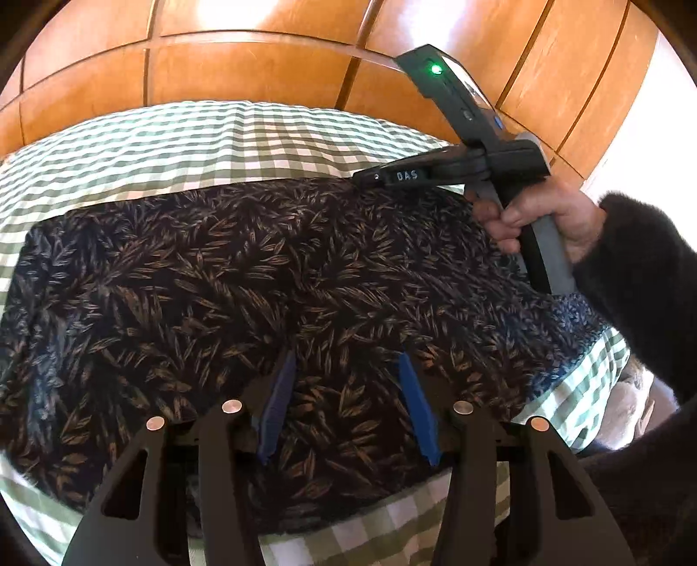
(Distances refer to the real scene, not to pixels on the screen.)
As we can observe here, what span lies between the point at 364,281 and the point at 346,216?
0.207 feet

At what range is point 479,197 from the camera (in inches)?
7.14

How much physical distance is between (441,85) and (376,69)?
38.7 centimetres

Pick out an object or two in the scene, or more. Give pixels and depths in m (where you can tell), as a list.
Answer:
- green-and-white checked bedspread (217,140): 0.244 m
- dark sleeve (632,269)

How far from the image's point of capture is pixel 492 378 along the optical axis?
0.480 feet

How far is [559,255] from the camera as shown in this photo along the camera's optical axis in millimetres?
166

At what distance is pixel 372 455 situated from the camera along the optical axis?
0.101 m

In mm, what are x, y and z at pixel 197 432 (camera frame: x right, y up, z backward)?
(-47, -44, -68)

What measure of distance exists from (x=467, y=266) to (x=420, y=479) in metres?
0.167

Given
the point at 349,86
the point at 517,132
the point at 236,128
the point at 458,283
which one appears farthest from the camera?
the point at 517,132

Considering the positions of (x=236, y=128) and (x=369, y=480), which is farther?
(x=236, y=128)

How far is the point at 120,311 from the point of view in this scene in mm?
96

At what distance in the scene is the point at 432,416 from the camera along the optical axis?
76mm

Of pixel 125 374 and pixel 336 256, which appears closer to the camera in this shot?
pixel 125 374

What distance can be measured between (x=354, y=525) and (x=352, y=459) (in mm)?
35

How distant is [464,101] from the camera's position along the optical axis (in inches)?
5.55

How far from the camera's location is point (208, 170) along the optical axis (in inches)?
8.11

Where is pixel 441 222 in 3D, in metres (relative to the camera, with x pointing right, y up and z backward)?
(0.085, 0.064, -0.230)
